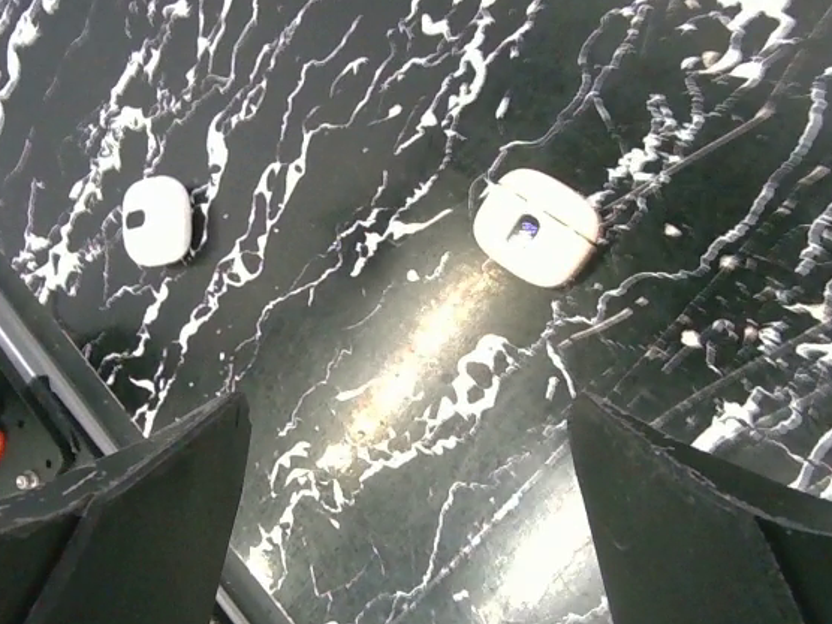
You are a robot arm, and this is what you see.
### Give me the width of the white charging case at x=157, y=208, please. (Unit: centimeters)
4.5

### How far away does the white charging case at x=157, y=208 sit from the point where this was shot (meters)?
0.353

